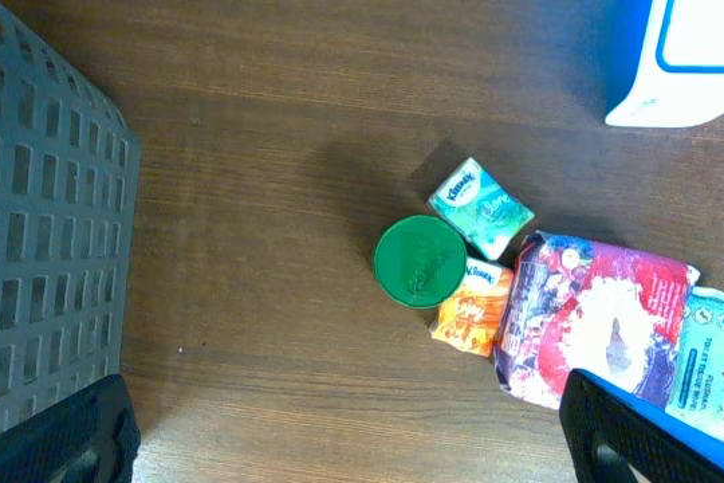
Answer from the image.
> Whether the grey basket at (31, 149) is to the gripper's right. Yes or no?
No.
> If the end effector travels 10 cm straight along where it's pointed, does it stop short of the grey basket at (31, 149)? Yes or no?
Yes.
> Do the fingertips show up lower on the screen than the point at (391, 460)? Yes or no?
No.
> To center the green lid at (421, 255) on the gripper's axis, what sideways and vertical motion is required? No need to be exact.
5 cm to the right, then 7 cm down.
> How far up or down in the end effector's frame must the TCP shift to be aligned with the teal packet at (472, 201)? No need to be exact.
6 cm down.
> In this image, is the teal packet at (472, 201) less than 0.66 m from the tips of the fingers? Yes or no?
Yes.
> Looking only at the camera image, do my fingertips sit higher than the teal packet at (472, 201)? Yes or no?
No.
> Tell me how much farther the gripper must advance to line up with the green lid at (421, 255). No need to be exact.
20 cm.
